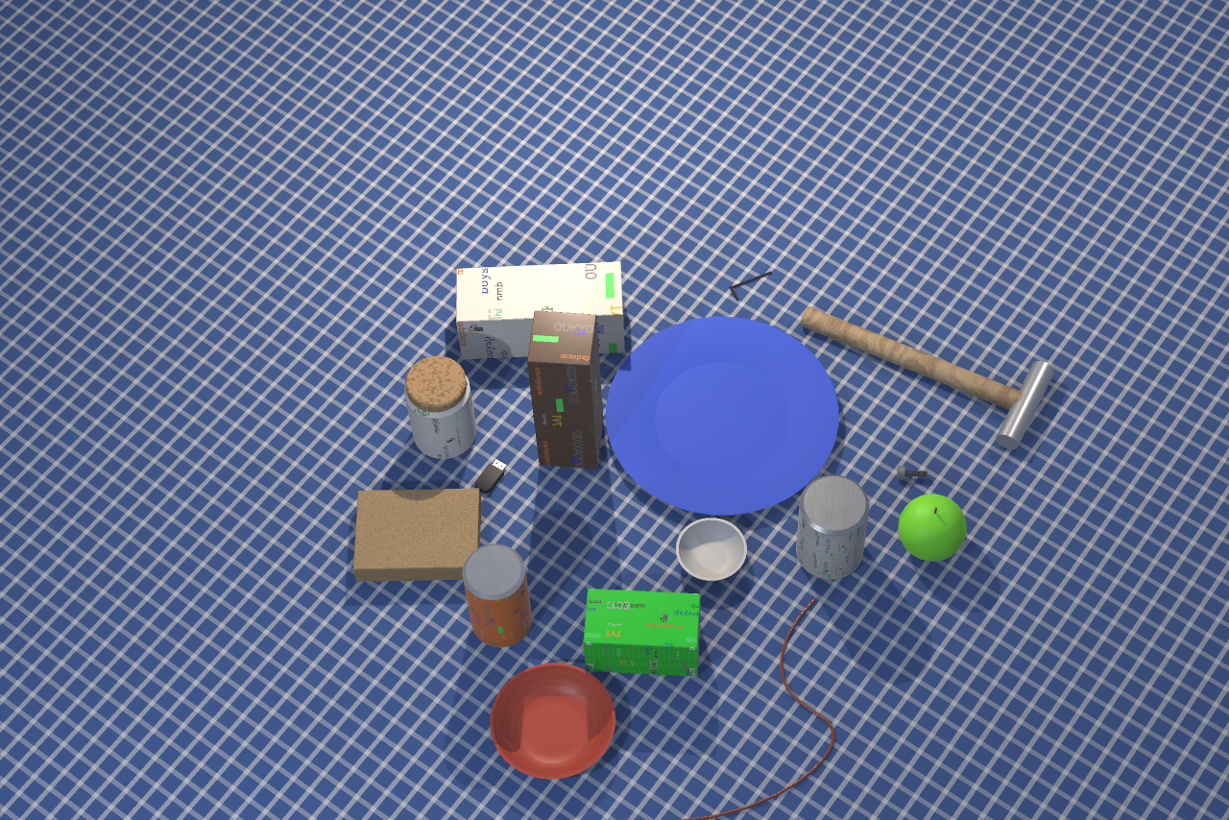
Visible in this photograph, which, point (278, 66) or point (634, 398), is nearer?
point (634, 398)

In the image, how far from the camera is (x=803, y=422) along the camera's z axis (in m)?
2.54

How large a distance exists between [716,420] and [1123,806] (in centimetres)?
62.4

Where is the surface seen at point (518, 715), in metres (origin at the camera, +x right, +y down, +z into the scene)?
(-0.101, 0.325, 2.364)

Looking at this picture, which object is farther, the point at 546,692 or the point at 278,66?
the point at 278,66

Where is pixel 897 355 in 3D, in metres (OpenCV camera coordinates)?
(0.326, -0.063, 2.567)

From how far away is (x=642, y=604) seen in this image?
92.74 inches

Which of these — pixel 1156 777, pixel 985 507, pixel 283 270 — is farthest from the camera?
pixel 283 270

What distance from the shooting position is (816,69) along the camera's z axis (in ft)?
9.26

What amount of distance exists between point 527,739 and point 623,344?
499mm

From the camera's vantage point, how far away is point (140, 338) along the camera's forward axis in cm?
263.9

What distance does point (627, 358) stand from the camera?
258.4cm

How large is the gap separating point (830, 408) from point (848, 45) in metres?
0.56

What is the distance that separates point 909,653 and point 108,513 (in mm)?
909

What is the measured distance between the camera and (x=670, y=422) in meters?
2.55

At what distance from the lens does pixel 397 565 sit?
7.989 ft

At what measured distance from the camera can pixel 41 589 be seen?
8.095 feet
